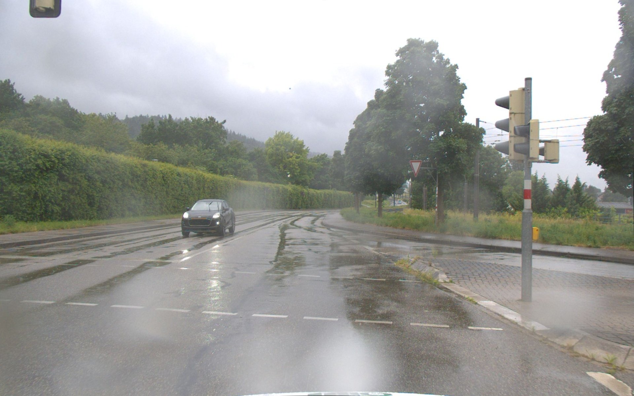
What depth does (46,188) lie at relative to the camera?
83.3ft

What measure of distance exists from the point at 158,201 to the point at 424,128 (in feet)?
74.1

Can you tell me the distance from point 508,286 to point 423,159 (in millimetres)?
15477

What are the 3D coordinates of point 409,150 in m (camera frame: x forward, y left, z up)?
(26.51, -4.37, 2.09)

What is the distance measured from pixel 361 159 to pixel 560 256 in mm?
21105

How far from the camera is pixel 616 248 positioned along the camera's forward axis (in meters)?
18.0

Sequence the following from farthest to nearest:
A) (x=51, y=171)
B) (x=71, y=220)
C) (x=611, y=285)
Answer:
(x=71, y=220) > (x=51, y=171) > (x=611, y=285)

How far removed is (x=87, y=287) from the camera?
9.18 metres

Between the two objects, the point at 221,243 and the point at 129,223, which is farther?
the point at 129,223

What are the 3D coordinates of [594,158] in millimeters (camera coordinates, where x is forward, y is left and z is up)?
(21176, -10816, 1379)

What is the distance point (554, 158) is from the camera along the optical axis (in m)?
8.64

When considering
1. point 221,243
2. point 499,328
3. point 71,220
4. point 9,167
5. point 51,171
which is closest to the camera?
point 499,328

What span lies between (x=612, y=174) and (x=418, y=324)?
17.4 m

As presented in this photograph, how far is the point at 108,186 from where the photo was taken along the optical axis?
30.7 meters

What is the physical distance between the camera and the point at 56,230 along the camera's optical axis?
23.1 m

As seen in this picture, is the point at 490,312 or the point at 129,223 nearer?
the point at 490,312

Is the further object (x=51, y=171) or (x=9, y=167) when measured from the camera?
(x=51, y=171)

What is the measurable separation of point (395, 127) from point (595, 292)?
1813 centimetres

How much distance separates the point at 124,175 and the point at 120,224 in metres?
5.54

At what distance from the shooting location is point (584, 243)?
1929 cm

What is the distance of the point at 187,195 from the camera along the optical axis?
1878 inches

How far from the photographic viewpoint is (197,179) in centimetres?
5132

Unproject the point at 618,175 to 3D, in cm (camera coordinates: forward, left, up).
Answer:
(1949, -1082, 67)
